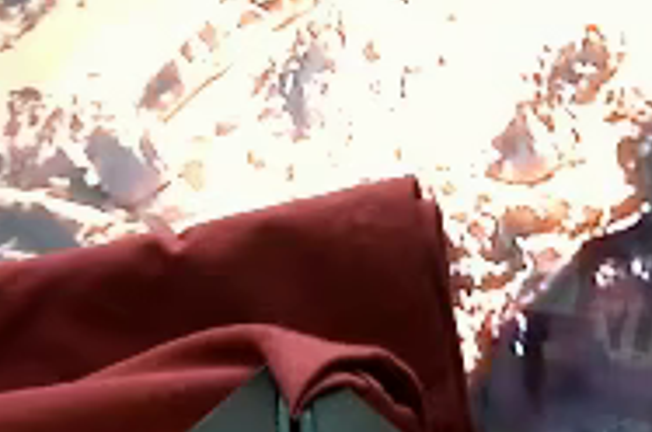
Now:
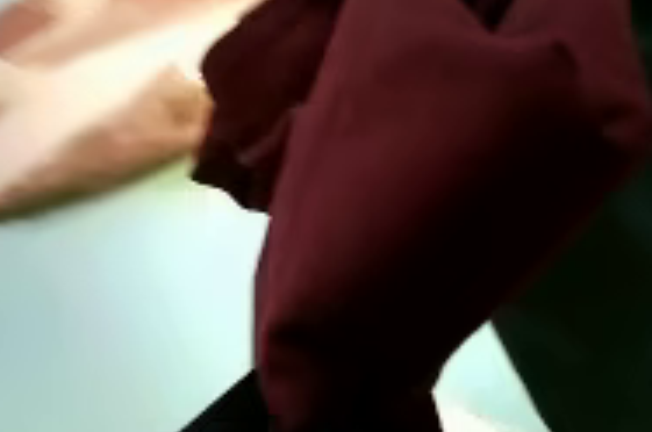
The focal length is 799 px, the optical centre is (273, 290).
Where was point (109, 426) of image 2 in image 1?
out of view
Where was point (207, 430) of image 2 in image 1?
on the gripper
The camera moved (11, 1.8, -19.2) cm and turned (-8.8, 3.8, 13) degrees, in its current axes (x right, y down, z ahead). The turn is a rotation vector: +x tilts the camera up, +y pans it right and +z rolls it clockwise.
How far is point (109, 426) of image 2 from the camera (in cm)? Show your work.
Same point in image 1: out of view, so can't triangulate
Depth by eye ≈ 46.4 cm
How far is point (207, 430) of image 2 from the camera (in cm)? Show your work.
Same point in image 1: it moves with the camera, so can't triangulate
Depth by eye ≈ 12.9 cm
